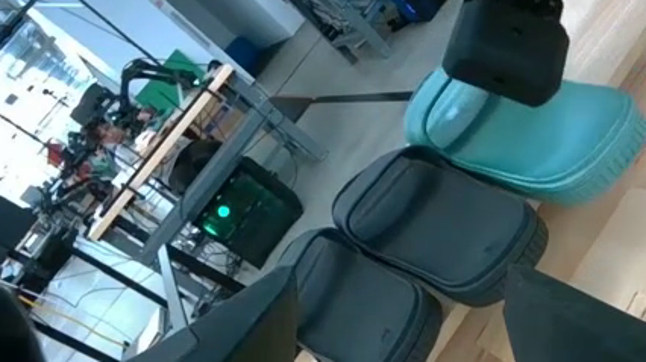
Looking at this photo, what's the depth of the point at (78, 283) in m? 3.31
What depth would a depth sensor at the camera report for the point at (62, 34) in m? 3.59
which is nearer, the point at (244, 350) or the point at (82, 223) point at (244, 350)
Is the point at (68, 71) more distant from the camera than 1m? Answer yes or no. Yes.
